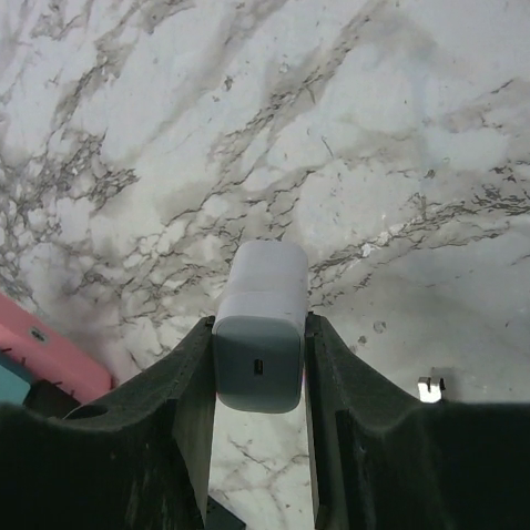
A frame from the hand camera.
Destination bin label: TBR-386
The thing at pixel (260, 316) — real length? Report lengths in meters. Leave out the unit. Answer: 0.057
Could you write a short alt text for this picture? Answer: Dark gripper fingers close around a pale object above a marble-patterned surface.
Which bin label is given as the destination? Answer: The destination bin label is TBR-386.
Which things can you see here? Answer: dark gripper fingers, pale rounded object, pink-red item with a teal part, small shiny metal piece, marbled surface
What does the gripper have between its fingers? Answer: a pale grey, rounded block-shaped object
